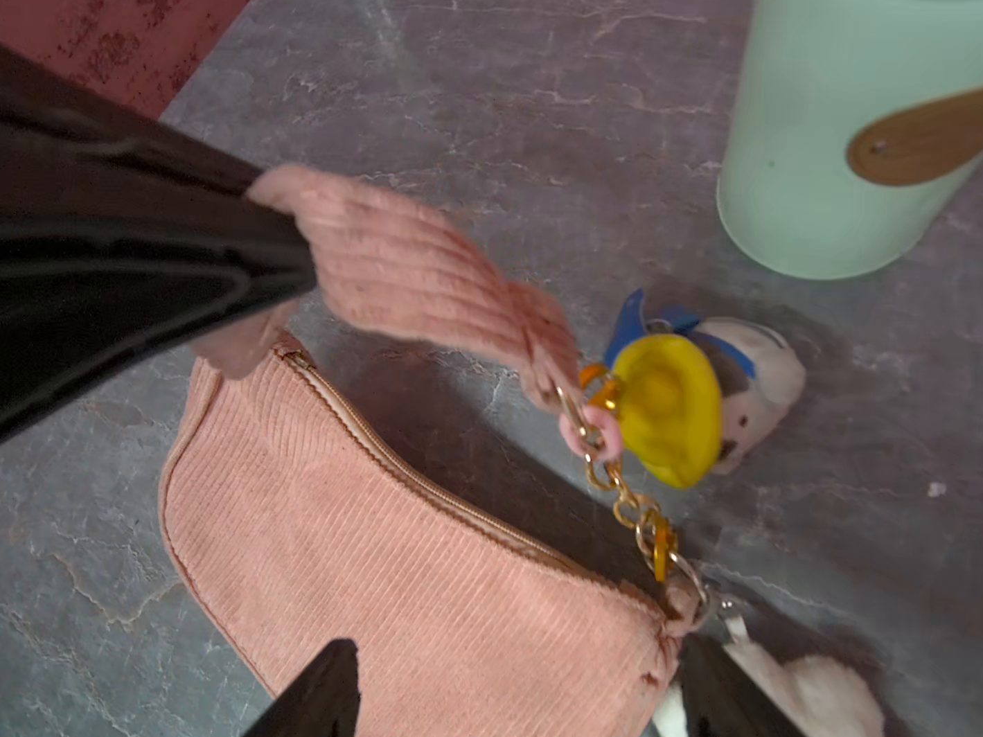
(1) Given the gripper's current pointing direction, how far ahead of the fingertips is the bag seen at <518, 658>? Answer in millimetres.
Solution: Only counting the approach direction, the bag seen at <518, 658> is forward of the fingertip plane by 68 millimeters.
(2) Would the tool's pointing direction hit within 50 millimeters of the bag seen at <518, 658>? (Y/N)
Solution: N
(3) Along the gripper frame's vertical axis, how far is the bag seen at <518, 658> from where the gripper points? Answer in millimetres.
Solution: In the gripper's own frame, the vertical correction needed to align with the bag seen at <518, 658> is 90 millimeters down.
